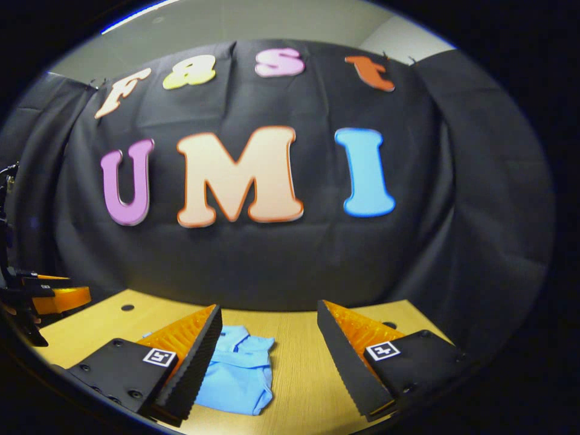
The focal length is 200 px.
Report the depth value at the spot at (164, 272). A rough figure will do.

533 mm.

Let me know the depth of the spot at (348, 258). A rough figure will do.

542 mm.

Estimate the real-world distance between the spot at (348, 258) and the spot at (247, 172). A rough figure will do.

404 mm.

What's the camera's distance to the spot at (116, 140)? A rough figure will do.

415 mm.

Does the camera see the spot at (316, 86) at a greater distance than the spot at (238, 329)? Return a boolean.

True

how far away is the spot at (130, 172) from the camera in this shot
A rough figure will do.

444 mm.

